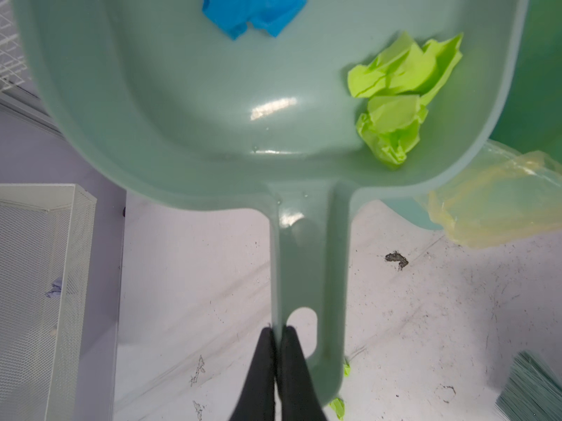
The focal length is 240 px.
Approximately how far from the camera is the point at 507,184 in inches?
5.26

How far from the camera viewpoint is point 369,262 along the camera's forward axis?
375mm

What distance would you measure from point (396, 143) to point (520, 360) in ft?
0.908

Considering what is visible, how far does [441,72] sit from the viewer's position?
0.100 meters

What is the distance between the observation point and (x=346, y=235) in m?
0.079

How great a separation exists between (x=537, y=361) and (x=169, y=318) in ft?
1.633

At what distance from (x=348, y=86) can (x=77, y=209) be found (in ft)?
1.209

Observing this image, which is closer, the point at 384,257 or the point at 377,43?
the point at 377,43

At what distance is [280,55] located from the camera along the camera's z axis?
102 millimetres

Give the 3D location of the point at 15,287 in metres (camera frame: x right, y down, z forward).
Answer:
(-0.377, 0.102, 0.335)

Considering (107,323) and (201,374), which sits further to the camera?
(107,323)

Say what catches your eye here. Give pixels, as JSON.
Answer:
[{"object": "pale green dustpan", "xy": [204, 109]}]

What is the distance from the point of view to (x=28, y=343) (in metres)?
0.341

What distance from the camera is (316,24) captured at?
0.336ft

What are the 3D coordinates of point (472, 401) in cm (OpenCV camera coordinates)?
(24.8, 23.1, 31.0)

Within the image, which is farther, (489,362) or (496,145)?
(489,362)

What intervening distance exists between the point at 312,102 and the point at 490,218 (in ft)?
0.477

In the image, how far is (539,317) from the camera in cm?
31.0
